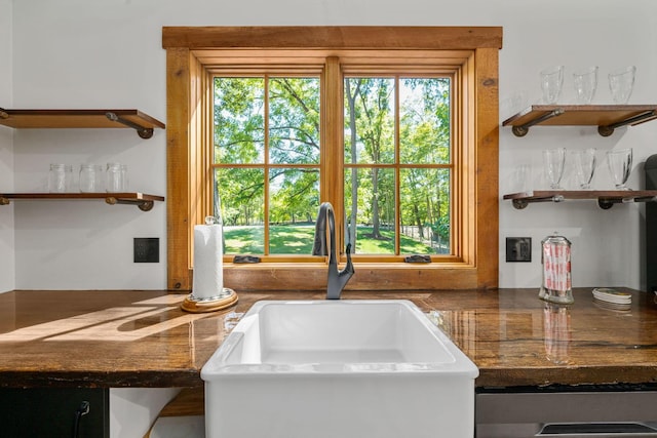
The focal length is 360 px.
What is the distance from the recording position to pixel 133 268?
158cm

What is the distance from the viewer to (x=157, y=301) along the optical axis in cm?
141

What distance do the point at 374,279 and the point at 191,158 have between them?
38.4 inches

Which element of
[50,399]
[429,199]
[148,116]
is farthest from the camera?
[429,199]

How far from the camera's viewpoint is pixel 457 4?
1.56 metres

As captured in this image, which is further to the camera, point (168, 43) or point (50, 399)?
point (168, 43)

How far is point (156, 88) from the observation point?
157cm

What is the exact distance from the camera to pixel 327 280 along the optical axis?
4.69ft

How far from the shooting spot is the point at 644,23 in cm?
157

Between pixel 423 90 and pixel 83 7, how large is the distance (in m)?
1.59

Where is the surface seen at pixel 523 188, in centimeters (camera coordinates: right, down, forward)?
(86, -14, 157)

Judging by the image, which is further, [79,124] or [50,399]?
[79,124]

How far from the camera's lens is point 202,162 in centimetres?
171

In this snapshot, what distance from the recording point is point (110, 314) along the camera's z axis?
1.24 metres

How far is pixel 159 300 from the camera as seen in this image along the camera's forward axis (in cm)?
142

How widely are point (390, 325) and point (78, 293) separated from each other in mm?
1318

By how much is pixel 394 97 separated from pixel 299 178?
0.61 meters

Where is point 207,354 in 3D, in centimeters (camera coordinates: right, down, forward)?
(-30, 34, 89)

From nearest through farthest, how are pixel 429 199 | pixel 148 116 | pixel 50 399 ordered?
pixel 50 399
pixel 148 116
pixel 429 199

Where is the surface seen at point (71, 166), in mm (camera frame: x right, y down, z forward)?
(-1113, -226, 1541)

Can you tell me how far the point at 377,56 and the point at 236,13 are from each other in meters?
0.65

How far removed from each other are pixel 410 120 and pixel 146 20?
1.28m
